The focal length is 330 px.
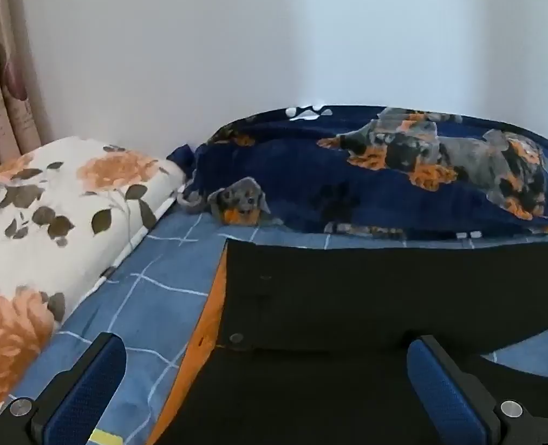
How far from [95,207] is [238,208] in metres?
0.267

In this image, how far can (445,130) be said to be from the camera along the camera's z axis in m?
0.545

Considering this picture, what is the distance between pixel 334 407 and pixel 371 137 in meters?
0.444

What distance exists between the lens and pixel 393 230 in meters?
0.512

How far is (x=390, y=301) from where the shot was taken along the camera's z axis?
0.381 meters

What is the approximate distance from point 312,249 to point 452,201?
24.2 centimetres

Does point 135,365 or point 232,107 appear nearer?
point 135,365

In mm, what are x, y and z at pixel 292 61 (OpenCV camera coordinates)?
(39, -320, 607)

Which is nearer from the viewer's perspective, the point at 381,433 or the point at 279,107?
the point at 381,433

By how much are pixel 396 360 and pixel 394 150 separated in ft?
1.150

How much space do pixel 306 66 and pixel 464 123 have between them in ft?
1.084

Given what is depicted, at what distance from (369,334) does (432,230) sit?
0.247 m

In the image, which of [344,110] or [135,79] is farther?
[135,79]

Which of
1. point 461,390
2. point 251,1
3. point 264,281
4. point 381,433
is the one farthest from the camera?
point 251,1

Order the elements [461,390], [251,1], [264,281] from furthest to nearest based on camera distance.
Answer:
[251,1] > [264,281] > [461,390]

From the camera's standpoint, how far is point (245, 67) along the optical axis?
63.2cm

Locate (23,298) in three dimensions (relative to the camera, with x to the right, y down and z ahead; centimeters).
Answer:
(-37.8, 11.0, 38.5)

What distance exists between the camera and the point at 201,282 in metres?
0.475

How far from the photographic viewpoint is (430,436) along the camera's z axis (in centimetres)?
23.3

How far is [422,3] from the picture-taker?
0.480 meters

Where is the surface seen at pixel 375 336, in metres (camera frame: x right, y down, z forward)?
(0.111, 0.122, 0.333)

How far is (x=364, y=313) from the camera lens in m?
0.365

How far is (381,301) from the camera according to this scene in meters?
0.384
